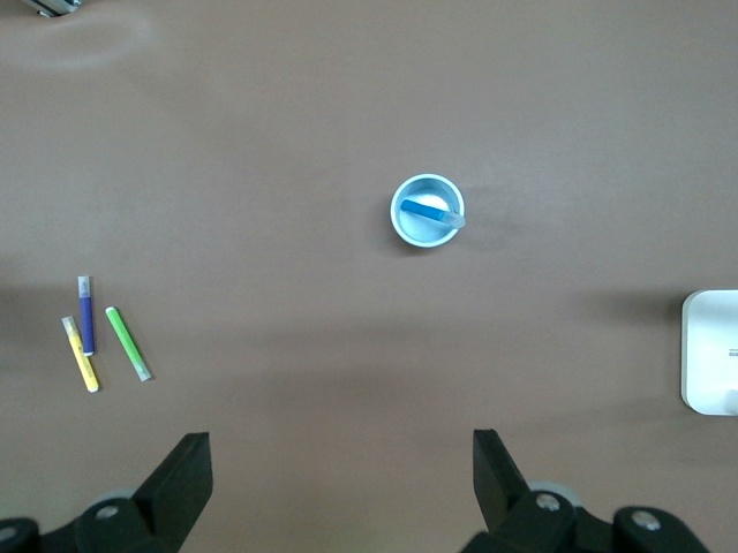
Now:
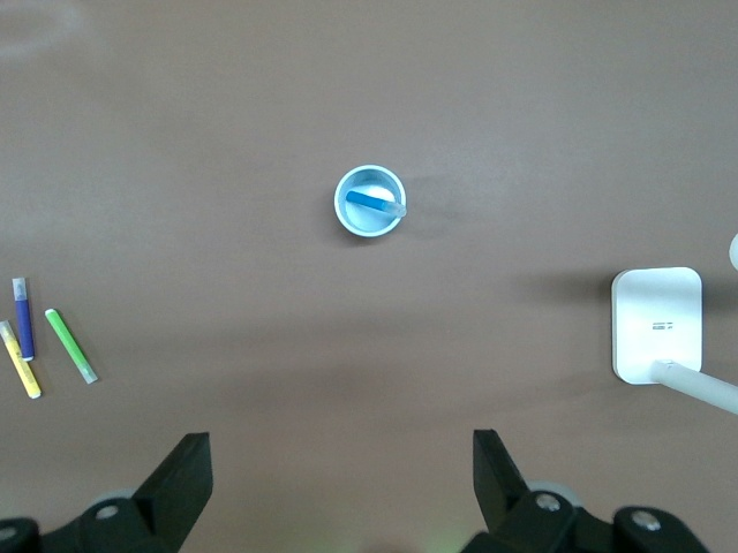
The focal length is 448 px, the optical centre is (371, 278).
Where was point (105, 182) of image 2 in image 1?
[166, 186]
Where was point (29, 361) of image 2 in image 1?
[89, 356]
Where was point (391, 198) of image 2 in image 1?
[447, 208]
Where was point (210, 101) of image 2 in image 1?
[269, 108]
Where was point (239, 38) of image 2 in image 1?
[300, 46]
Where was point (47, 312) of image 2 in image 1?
[108, 310]
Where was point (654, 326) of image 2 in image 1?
[730, 353]
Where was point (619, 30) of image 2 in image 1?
[702, 33]
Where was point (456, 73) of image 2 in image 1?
[519, 80]
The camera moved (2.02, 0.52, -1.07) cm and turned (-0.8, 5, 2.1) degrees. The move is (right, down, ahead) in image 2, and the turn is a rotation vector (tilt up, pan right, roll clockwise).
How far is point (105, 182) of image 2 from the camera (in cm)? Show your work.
Same point in image 1: (166, 186)
Lens distortion: small
Without the rotation = (166, 186) rotated by (0.8, -5, -2.1) degrees = (112, 184)
Parallax in x = 112 − 105 = 7 px, too small to triangulate
Estimated depth ≈ 68.0 cm
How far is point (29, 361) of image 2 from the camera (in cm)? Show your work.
Same point in image 1: (89, 356)
Lens distortion: small
Without the rotation = (89, 356) rotated by (0.8, -5, -2.1) degrees = (35, 366)
Parallax in x = 35 − 29 = 6 px, too small to triangulate
Estimated depth ≈ 70.7 cm
